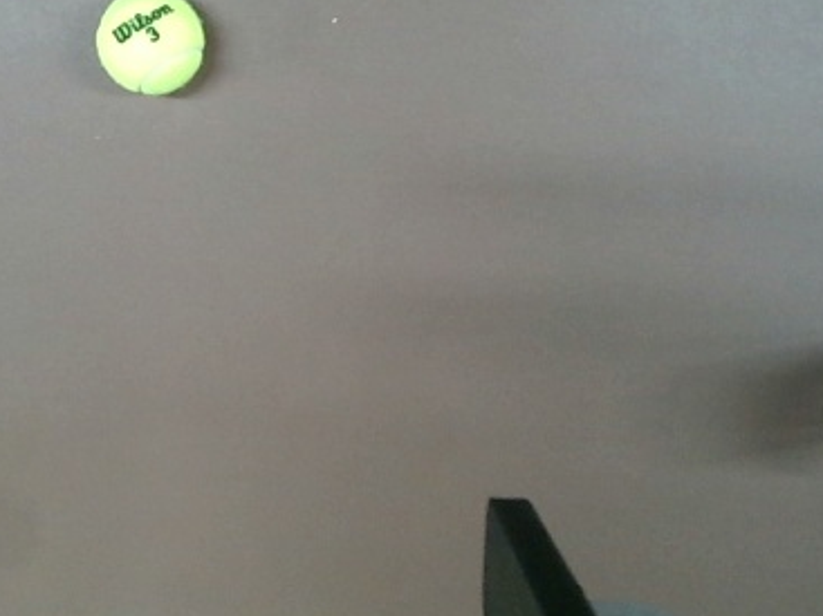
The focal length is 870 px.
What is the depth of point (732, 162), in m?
0.61
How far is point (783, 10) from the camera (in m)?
0.59
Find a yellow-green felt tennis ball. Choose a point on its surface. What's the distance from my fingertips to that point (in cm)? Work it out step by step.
Where the fingertips would meet: at (230, 546), depth ≈ 16.4 cm
Yellow-green felt tennis ball: at (151, 28), depth ≈ 53.7 cm
Ahead = object depth − fingertip depth = 53.7 − 16.4 = 37.3 cm
Right of the fingertips ≈ -7.2 cm
Down from the fingertips ≈ -18.0 cm
Total distance = √(ahead² + right² + down²) = √(37.3² + (-7.2)² + (-18.0)²) = 42.0 cm
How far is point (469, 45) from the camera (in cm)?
59.7
